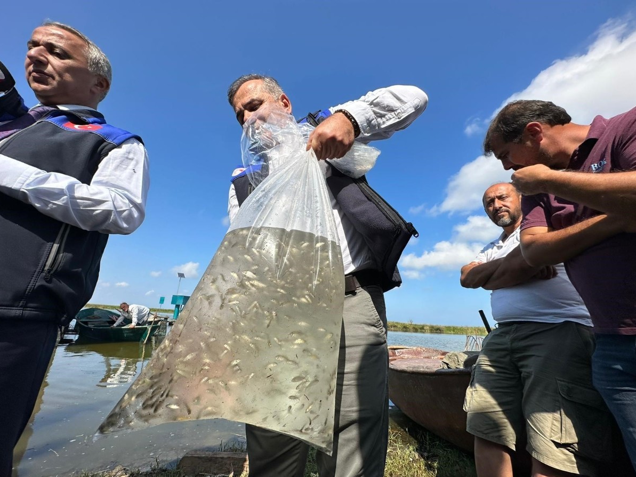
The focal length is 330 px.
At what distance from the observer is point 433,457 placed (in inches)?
152

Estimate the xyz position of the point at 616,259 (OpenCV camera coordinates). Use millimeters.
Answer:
(1370, 95, 1505)

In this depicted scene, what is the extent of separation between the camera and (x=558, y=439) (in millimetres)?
1924

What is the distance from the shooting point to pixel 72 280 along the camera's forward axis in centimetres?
155

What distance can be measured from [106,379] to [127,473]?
7.67 metres

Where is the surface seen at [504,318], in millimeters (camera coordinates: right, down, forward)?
(1480, 634, 2602)

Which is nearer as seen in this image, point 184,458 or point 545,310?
point 545,310

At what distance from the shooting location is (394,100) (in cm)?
163

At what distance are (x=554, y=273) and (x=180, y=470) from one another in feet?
12.7

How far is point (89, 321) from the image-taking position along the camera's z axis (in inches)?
757

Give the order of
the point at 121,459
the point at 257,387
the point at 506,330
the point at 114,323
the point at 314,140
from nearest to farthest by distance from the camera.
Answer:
the point at 257,387, the point at 314,140, the point at 506,330, the point at 121,459, the point at 114,323

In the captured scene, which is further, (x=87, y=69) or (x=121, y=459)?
(x=121, y=459)

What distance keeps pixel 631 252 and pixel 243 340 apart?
171 centimetres

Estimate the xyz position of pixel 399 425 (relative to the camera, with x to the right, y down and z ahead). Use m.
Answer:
(1.34, 3.10, 5.44)

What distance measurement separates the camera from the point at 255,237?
110cm

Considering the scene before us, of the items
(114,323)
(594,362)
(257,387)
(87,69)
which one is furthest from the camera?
(114,323)

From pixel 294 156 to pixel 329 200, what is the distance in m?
0.29

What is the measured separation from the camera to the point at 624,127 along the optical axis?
60.5 inches

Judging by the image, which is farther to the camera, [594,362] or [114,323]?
[114,323]

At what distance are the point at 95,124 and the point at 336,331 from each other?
1785mm

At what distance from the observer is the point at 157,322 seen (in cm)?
2193

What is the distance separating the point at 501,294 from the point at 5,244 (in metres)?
3.17

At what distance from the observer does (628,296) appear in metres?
1.45
